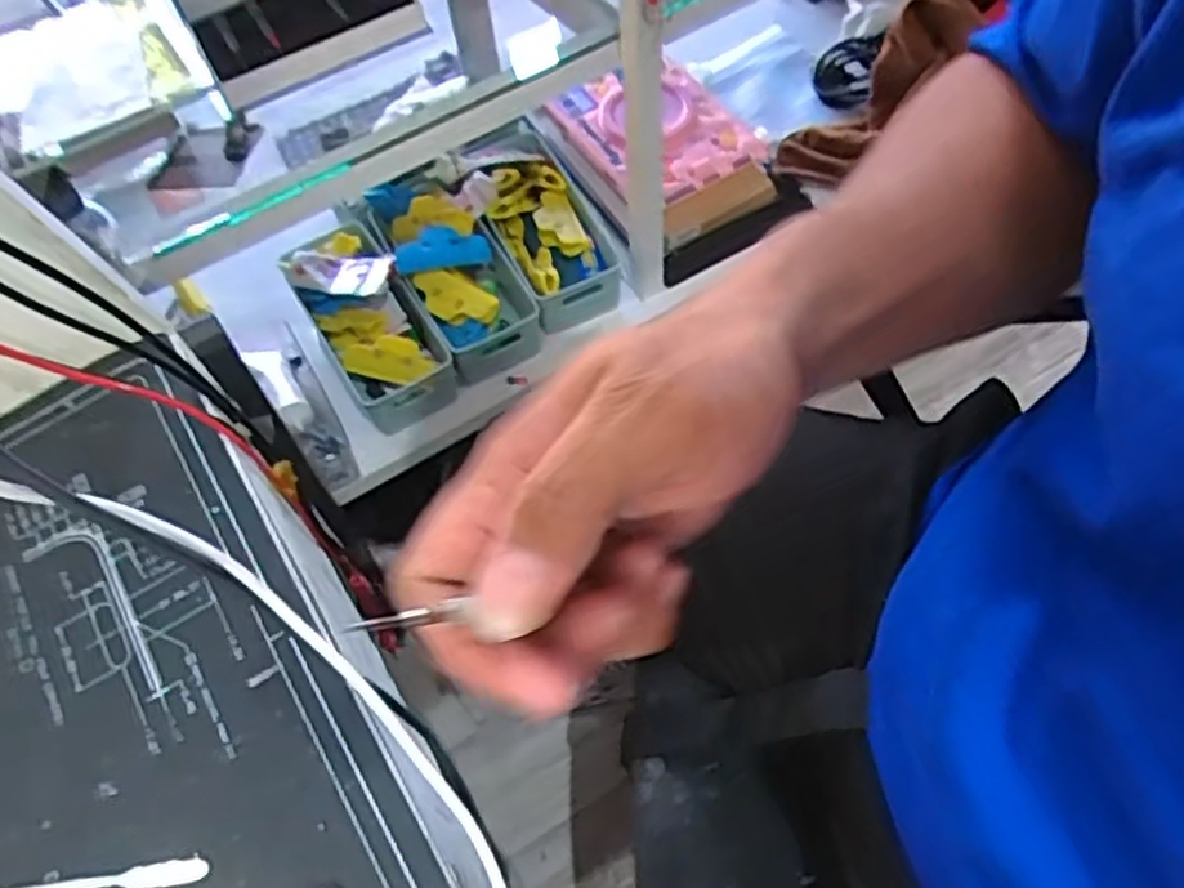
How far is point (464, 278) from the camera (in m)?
0.946
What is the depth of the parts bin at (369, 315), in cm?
96.9
